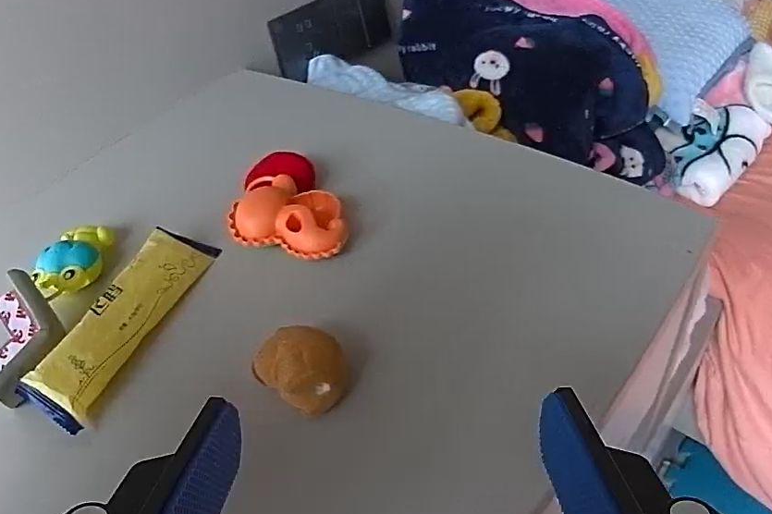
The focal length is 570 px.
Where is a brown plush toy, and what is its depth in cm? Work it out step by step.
Pixel: (300, 359)
Endpoints: (268, 337), (343, 395)
Size in pixels = sqrt((343 - 268)^2 + (395 - 337)^2) = 95 px
Actual size: about 4.4 cm
Distance from the camera = focal length * actual size / size in pixels = 570 * 4.4 / 95 = 26.4 cm
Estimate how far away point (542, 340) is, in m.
0.261
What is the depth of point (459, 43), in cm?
59.2
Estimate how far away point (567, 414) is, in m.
0.105
